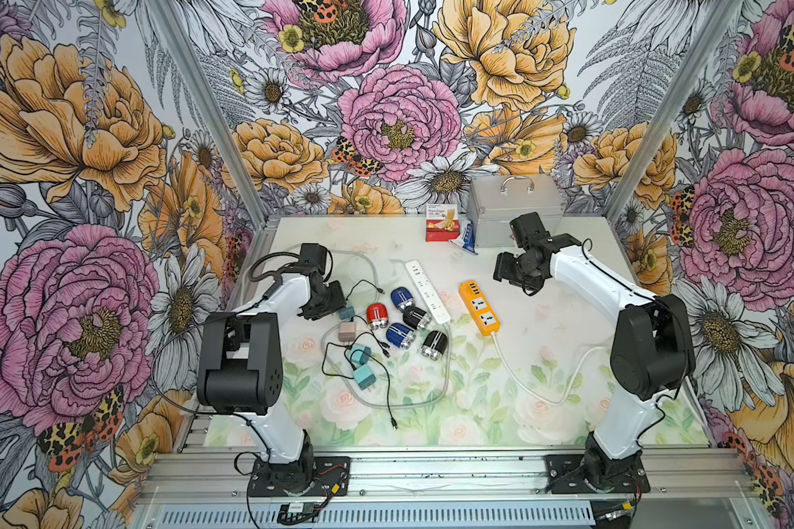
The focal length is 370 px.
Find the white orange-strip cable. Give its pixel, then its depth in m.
(496, 346), 0.935 m
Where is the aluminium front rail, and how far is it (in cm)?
(454, 475), 78.1 cm
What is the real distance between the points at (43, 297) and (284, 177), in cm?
69.3
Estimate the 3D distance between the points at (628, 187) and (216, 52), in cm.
120.6
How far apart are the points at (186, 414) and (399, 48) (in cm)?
99.5
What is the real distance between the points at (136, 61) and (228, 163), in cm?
33.9
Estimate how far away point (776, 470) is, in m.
0.700
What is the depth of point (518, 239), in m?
0.784
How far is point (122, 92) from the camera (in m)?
0.693
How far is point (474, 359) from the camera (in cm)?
92.3
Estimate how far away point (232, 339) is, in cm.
52.4
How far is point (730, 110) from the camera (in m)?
0.794
